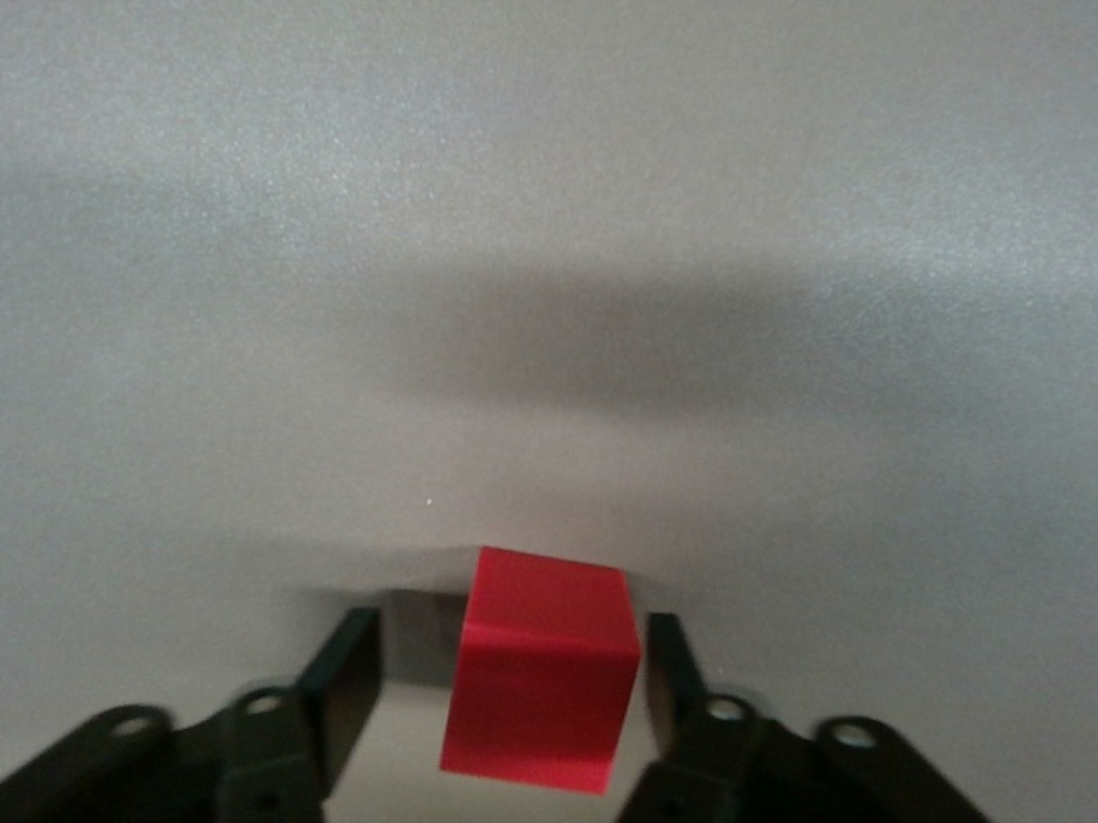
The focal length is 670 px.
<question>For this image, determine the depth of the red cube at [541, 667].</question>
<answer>about 5.1 in</answer>
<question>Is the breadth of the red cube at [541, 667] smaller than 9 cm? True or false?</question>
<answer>true</answer>
